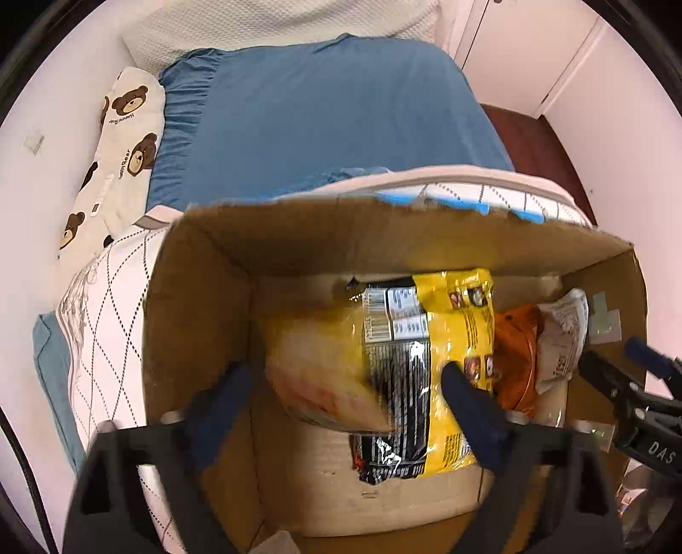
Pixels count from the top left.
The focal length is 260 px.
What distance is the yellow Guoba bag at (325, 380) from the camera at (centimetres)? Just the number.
12.6
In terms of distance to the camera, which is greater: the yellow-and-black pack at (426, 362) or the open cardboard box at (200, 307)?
yellow-and-black pack
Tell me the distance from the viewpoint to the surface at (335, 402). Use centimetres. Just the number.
12.2
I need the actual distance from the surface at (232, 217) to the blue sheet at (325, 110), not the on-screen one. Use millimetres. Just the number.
756
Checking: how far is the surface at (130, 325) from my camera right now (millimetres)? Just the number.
179
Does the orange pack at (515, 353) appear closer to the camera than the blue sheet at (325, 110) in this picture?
Yes.
